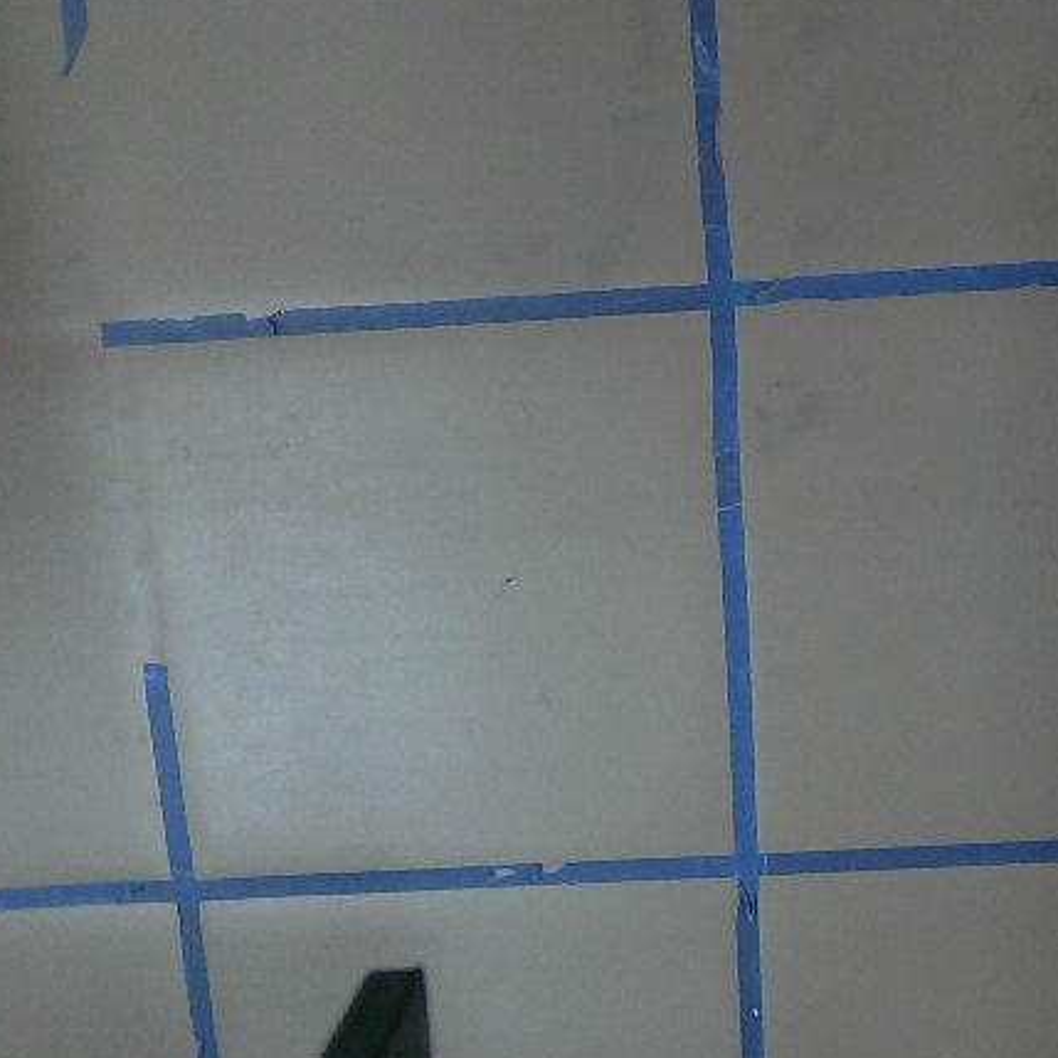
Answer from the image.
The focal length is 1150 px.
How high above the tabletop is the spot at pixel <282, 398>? ~0.0 cm.
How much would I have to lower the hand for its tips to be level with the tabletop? ~32.0 cm.
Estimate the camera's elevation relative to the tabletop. ~46.8 cm.
